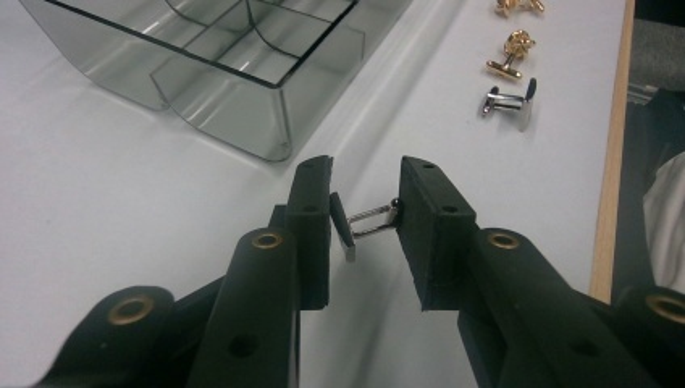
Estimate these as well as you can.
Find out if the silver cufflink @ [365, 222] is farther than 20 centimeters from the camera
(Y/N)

N

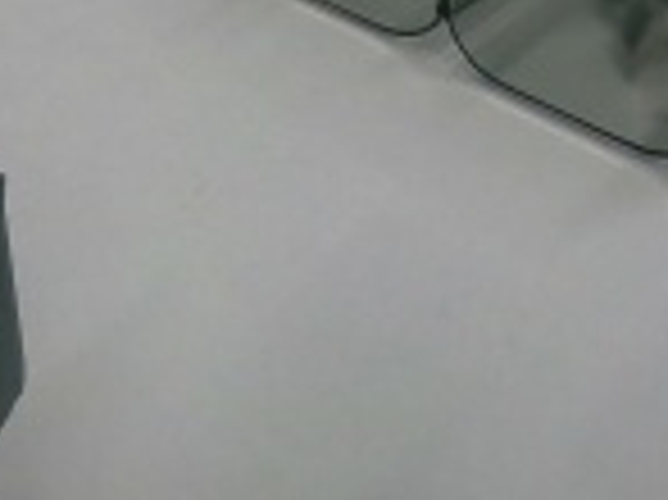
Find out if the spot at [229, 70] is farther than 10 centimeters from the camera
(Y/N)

Y

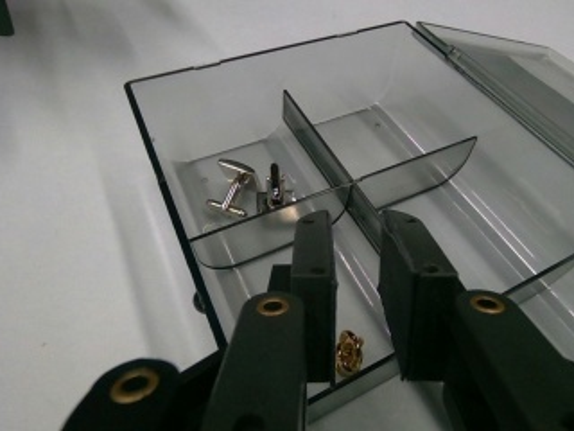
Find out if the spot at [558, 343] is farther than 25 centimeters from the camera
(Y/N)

N

